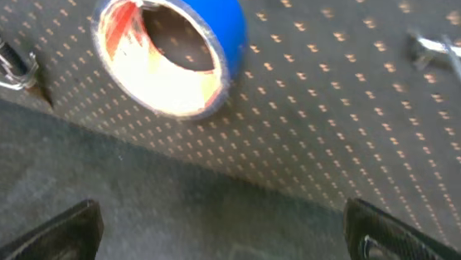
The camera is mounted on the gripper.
> Where along the depth axis is the tape roll, counting from the camera? In centimeters, please. Just the number.
24.8
> Determine if the end effector, advanced 8 cm along its pointing direction, would still be short of the pegboard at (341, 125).
Yes.
> How big is the sideways gap from the hand to the pegboard, and which way? In centimeters, please.
10.5 to the right
> I need to line up with the tape roll. How far sideways? In centimeters, please.
4.2 to the left
